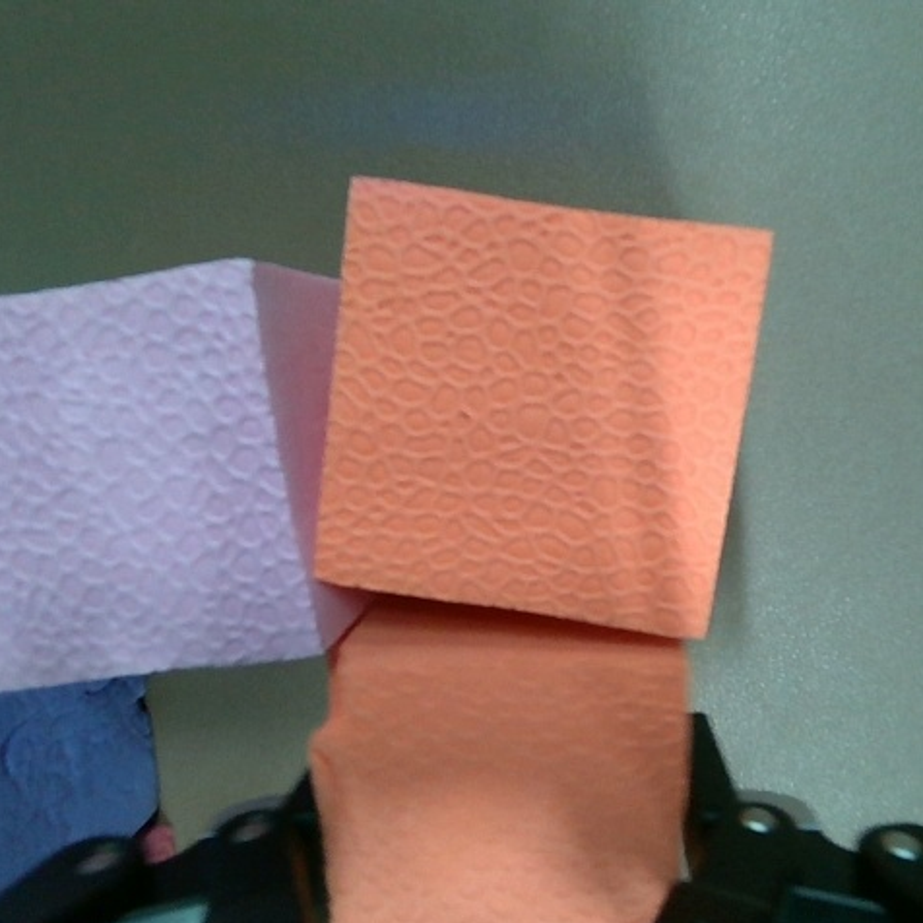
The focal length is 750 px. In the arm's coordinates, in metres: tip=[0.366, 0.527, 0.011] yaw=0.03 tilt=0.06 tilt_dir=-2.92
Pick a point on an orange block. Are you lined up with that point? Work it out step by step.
Orange block: at (503, 776)
Spot straight below the gripper: (525, 741)
Gap right in the picture: about 0.003 m
Gap up in the picture: about 0.019 m (measured parallel to the ground, though from here the point appears below the landing spot)
Picture right, in the arm's axes = (cos(yaw), sin(yaw)) = (cos(0.03), sin(0.03)) = (1.000, 0.030)
Picture up, in the arm's axes = (-sin(yaw), cos(yaw)) = (-0.030, 1.000)
Move = gap right * picture right + gap up * picture up = 0.003 * (1.000, 0.030) + 0.019 * (-0.030, 1.000) = (0.002, 0.019) m
New position = tip + move = (0.366, 0.527) + (0.002, 0.019) = (0.368, 0.546) m
Length of the move = sqrt(0.002^2 + 0.019^2) = 0.019 m
Lined up (within 0.02 m)? 0.019 < 0.02, so yes
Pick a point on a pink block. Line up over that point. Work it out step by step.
Pink block: at (125, 476)
Spot straight below the gripper: (525, 741)
Gap right in the picture: about -0.050 m
Gap up in the picture: about 0.066 m
Picture right, in the arm's axes = (cos(yaw), sin(yaw)) = (cos(0.03), sin(0.03)) = (1.000, 0.030)
Picture up, in the arm's axes = (-sin(yaw), cos(yaw)) = (-0.030, 1.000)
Move = gap right * picture right + gap up * picture up = -0.050 * (1.000, 0.030) + 0.066 * (-0.030, 1.000) = (-0.052, 0.065) m
New position = tip + move = (0.366, 0.527) + (-0.052, 0.065) = (0.314, 0.592) m
Length of the move = sqrt((-0.052)^2 + 0.065^2) = 0.083 m
Lined up before moving (within 0.02 m)? 0.083 >= 0.02, so no
